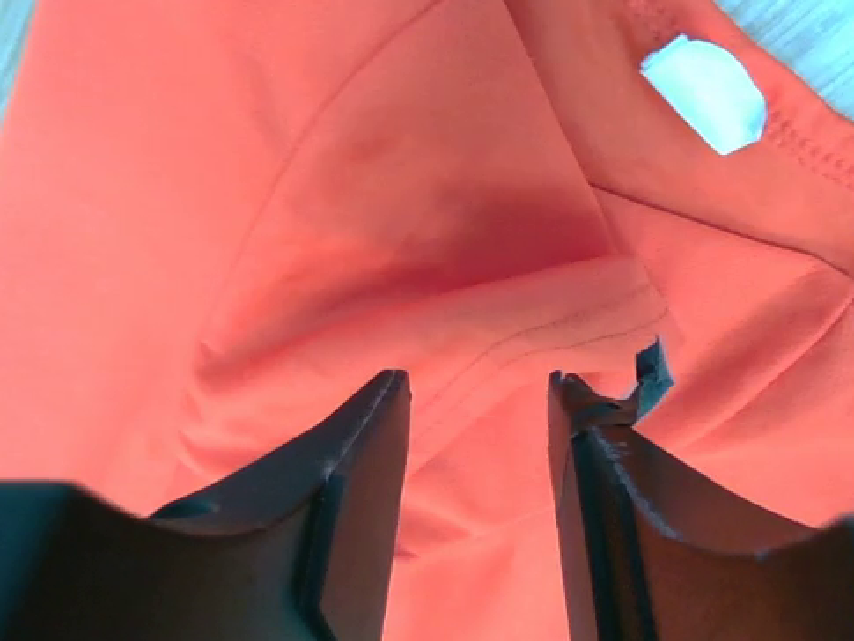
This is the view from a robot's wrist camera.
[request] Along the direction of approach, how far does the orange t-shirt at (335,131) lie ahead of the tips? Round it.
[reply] 5 centimeters
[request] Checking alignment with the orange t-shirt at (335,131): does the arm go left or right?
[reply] left
